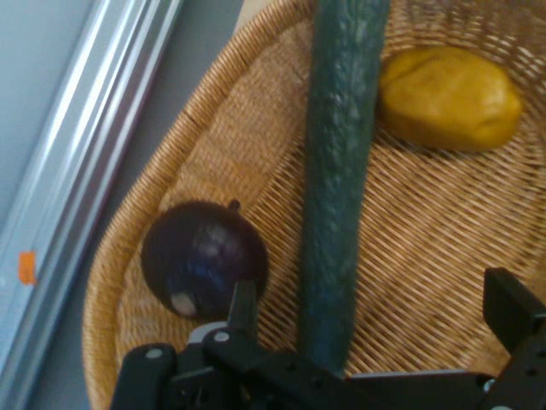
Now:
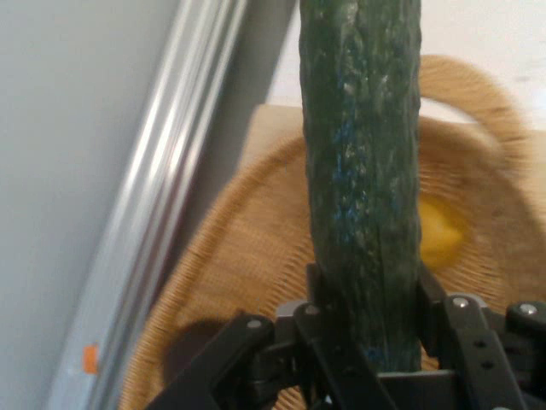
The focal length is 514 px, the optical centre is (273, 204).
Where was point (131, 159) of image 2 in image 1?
[86, 35]
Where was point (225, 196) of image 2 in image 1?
[234, 48]
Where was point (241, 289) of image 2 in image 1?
[236, 173]
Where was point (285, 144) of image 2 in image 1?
out of view
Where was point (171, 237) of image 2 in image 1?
[130, 135]
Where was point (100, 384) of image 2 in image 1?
[38, 297]
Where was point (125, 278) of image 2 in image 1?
[74, 176]
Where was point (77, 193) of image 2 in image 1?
[17, 68]
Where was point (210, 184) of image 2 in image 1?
[178, 77]
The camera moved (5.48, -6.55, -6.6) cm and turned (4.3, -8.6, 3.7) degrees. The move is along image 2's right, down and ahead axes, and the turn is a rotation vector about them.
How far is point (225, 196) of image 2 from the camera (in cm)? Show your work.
Match in image 1: (234, 48)
Lens distortion: small
Corrected for the turn = (234, 48) rotated by (-4.3, 8.6, -3.7) degrees = (303, 90)
Parallax in y = 90 - 196 = -106 px
Pixels from centre = 90 - 204 = -114 px
Depth = (focal length * move down - pixels from centre * move ahead) / parallax = (514 * (-6.55) - (-114) * (-6.6)) / (-106) = (-3366.7 - 752.4) / (-106) = -4119.1 / (-106) = 38.9 cm
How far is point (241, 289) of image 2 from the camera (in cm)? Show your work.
Match in image 1: (236, 173)
Lens distortion: small
Corrected for the turn = (236, 173) rotated by (-4.3, 8.6, -3.7) degrees = (313, 212)
Parallax in y = 212 - 289 = -77 px
Pixels from centre = 212 - 204 = 8 px
Depth = (focal length * move down - pixels from centre * move ahead) / parallax = (514 * (-6.55) - 8 * (-6.6)) / (-77) = (-3366.7 - (-52.8)) / (-77) = -3313.9 / (-77) = 43.0 cm
